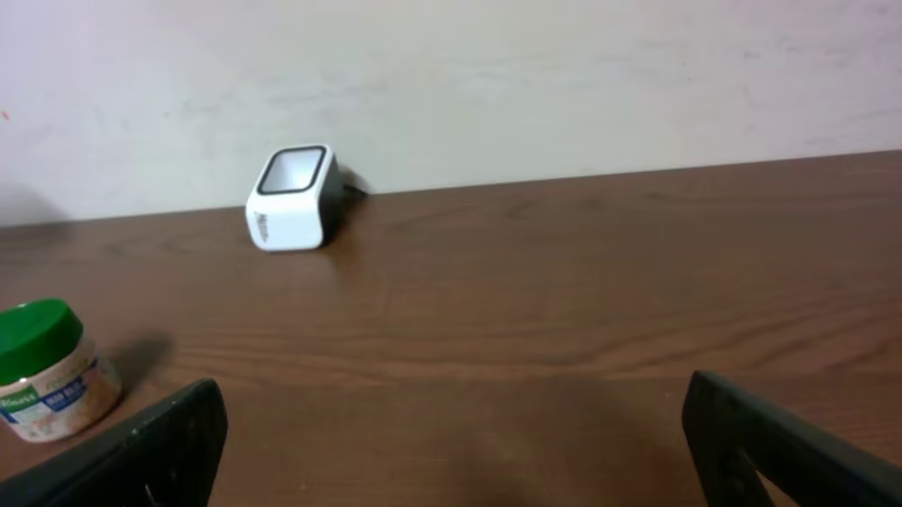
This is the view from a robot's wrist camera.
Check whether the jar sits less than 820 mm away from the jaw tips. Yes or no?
yes
